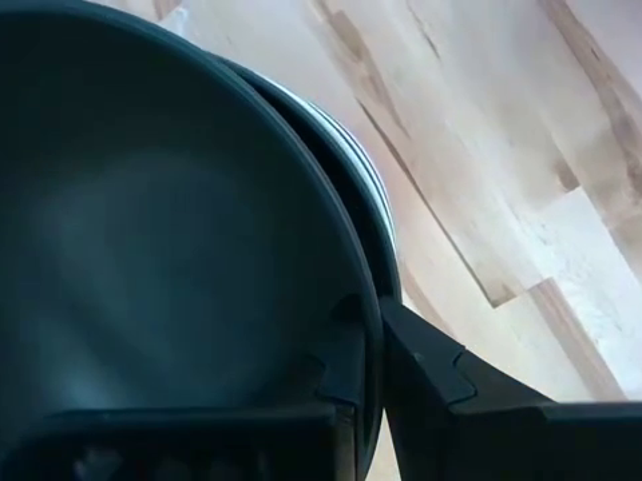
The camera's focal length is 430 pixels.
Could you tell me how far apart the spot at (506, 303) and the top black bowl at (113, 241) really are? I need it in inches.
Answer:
10
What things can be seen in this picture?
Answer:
A stack of round bowls, dark gripper fingers and a wooden surface.
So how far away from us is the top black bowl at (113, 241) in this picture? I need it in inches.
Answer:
5
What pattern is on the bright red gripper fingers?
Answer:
The gripper fingers are not red; they are black, with no clear pattern on them.
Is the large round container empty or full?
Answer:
It looks empty
